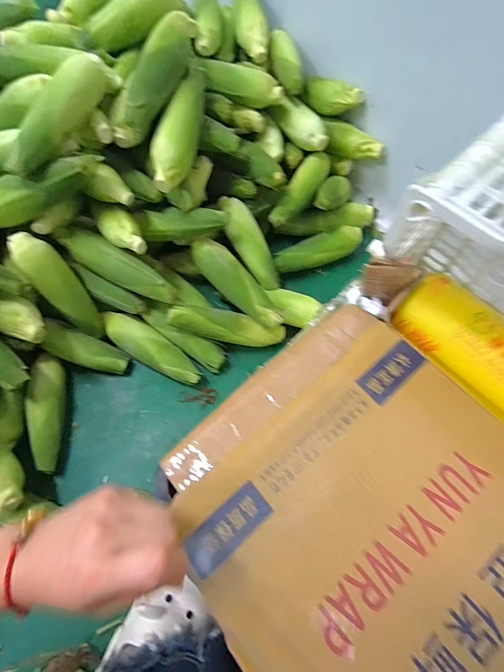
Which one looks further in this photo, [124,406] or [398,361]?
[124,406]

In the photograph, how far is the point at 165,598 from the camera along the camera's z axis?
1.531 feet

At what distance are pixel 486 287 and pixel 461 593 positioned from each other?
1.145 ft

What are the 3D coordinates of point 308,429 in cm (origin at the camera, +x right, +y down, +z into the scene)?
(5.8, 9.6, 35.3)

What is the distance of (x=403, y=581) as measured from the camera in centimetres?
30.2

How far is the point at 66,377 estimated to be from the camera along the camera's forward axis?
0.672 metres

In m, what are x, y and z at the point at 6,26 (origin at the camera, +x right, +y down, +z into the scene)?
(-0.433, -0.548, 0.610)

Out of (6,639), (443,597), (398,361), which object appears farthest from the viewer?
(6,639)

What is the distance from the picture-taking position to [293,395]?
372 mm

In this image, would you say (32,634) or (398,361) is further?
(32,634)

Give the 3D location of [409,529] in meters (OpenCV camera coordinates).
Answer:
(0.145, 0.178, 0.317)

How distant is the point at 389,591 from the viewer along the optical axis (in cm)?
30.0

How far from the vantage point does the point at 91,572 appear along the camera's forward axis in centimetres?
20.9

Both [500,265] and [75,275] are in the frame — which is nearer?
[500,265]

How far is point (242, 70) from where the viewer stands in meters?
0.644

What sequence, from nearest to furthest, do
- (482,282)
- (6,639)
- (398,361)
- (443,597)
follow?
(443,597)
(398,361)
(482,282)
(6,639)

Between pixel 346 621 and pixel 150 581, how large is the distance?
0.190 metres

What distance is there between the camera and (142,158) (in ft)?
2.028

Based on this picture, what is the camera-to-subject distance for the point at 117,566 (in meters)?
0.209

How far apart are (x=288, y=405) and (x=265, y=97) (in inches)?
24.94

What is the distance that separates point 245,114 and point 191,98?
15.5 cm

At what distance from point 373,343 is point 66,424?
56.7 cm

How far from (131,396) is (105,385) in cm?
6.1
